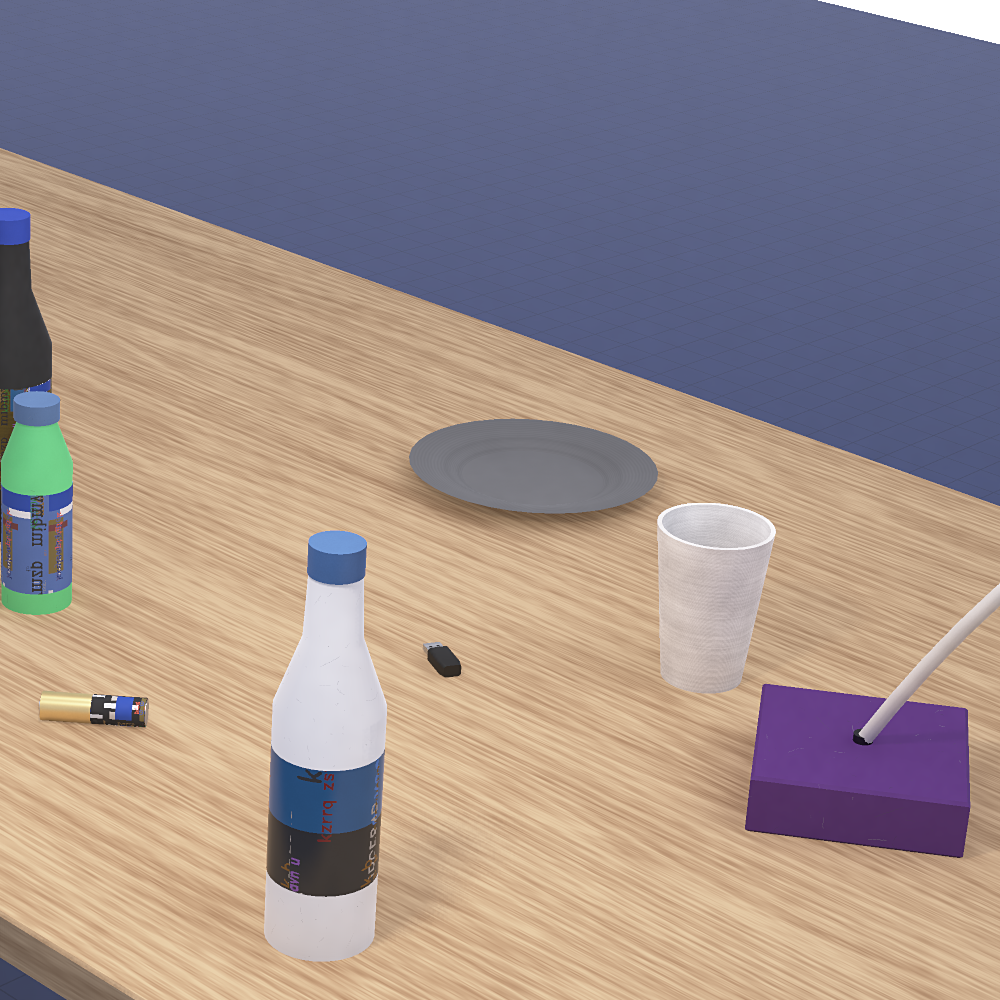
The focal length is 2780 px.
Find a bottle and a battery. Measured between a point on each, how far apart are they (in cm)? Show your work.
Bottle: pixel (36, 509), depth ≈ 181.9 cm
Battery: pixel (93, 708), depth ≈ 170.1 cm
Offset in the image plane ≈ 13.3 cm
Depth offset = 181.9 - 170.1 = 11.8 cm
Straight-line distance = √(offset in the image plane² + depth offset²) = √(13.3² + 11.8²) = 17.8 cm
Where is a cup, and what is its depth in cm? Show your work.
Position in the image: (709, 592)
Edge pixels: (716, 503), (716, 692)
Size in the image = 692 - 503 = 189 px
Physical size ≈ 12.4 cm
Depth = focal length × physical size / size in the image = 2780 × 12.4 / 189 = 182.4 cm
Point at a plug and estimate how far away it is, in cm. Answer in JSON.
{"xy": [442, 659], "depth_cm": 180.4}
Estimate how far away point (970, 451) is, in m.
4.014
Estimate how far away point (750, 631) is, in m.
1.803
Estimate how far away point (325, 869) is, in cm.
145.8
